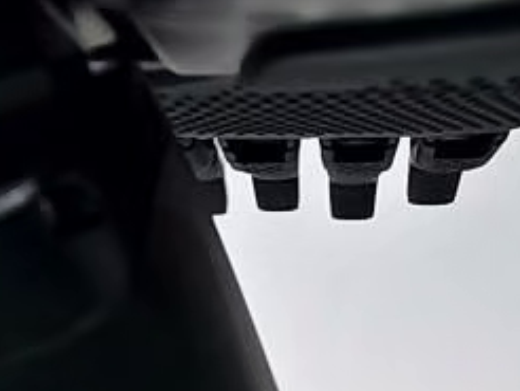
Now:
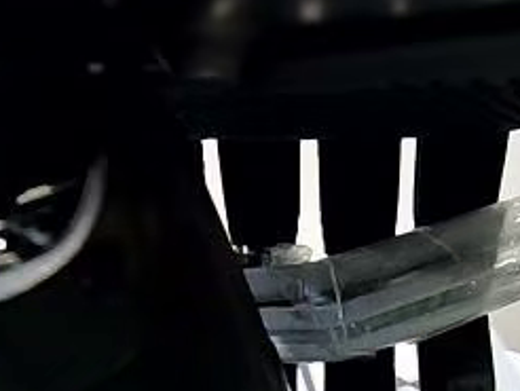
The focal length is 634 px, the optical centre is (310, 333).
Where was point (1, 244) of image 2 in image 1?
moved
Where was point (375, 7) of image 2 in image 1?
on the gripper
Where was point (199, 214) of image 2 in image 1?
on the gripper
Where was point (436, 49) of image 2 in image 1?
on the gripper
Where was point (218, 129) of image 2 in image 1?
on the gripper
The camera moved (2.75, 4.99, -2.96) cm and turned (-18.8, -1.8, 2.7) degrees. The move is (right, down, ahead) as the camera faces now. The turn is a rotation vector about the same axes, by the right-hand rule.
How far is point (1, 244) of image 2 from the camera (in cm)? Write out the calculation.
Match in image 1: it moved, so can't triangulate
Depth ≈ 5.5 cm
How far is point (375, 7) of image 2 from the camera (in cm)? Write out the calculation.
Match in image 1: it moves with the camera, so can't triangulate
Depth ≈ 5.2 cm
